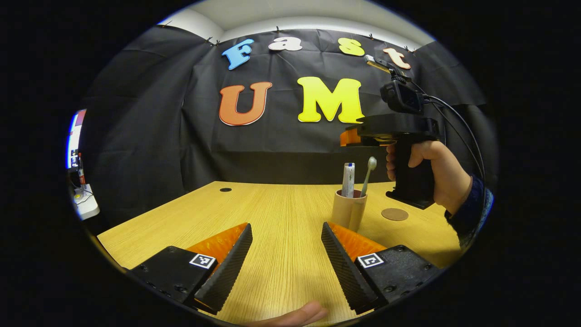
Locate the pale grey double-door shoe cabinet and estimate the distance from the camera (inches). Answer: Not in view.
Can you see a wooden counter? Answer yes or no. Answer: Yes.
